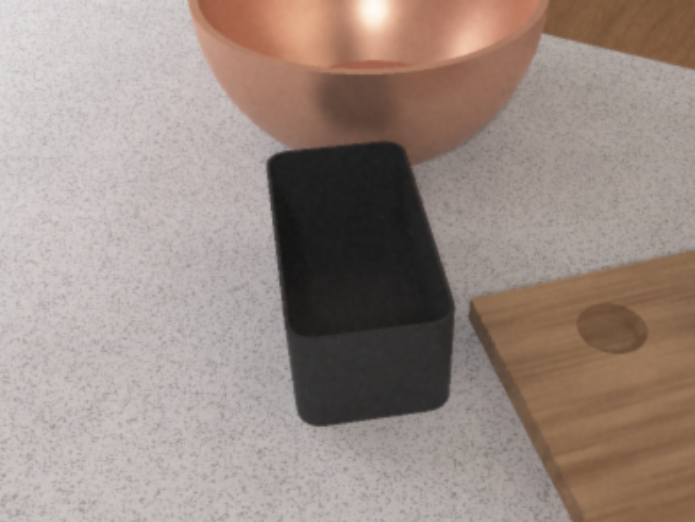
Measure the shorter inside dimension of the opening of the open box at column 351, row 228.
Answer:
5.7 cm
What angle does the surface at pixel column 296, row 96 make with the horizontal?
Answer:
82 degrees
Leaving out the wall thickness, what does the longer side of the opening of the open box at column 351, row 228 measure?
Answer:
11.2 cm
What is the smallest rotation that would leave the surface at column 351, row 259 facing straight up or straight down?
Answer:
0 degrees
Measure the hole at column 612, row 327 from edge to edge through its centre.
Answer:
2.8 cm
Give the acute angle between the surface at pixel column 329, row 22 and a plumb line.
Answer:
35 degrees
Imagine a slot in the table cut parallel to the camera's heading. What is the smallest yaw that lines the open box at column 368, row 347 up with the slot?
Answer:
5 degrees
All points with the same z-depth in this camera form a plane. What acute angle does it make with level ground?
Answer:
49 degrees
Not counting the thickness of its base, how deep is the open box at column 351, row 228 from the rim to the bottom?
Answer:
4.6 cm
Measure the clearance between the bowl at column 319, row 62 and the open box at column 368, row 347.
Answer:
1.0 cm
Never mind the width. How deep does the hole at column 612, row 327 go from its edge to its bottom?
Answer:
1.1 cm
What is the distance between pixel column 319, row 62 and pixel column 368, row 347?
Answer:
26.0 cm
